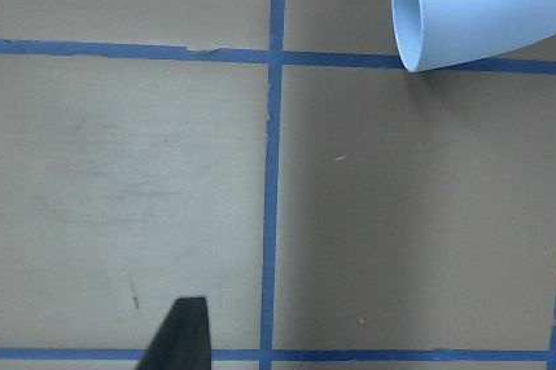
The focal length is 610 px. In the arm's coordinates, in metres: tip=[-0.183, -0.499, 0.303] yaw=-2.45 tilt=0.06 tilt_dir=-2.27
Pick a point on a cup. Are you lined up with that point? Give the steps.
Cup: pixel (469, 4)
Going straight down, the gripper lands at: (348, 134)
Gap right in the image ≈ 0.075 m
Gap up in the image ≈ 0.090 m
Image right, in the arm's axes = (cos(yaw), sin(yaw)) = (cos(-2.45), sin(-2.45)) = (-0.770, -0.638)
Image up, in the arm's axes = (-sin(yaw), cos(yaw)) = (0.638, -0.770)
Move = gap right × image right + gap up × image up = 0.075 × (-0.770, -0.638) + 0.090 × (0.638, -0.770) = (0.000, -0.117) m
Goal = tip + move = (-0.183, -0.499) + (0.000, -0.117) = (-0.183, -0.616) m
Distance to move = √(0.000² + (-0.117)²) = 0.117 m
Lined up (within 0.02 m)? 0.117 ≥ 0.02, so no
